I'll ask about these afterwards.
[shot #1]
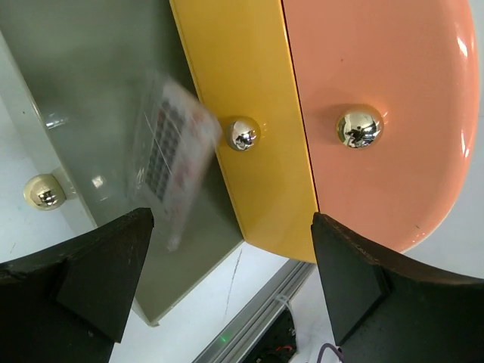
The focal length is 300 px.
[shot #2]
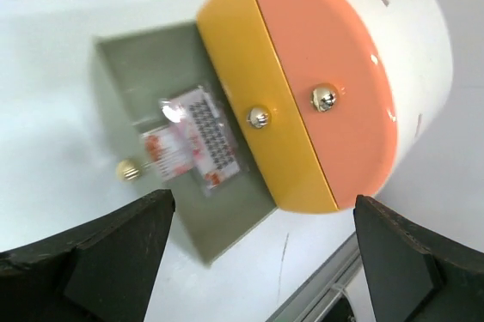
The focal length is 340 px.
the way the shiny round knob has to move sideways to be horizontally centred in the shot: left.
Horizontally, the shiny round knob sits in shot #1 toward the left.
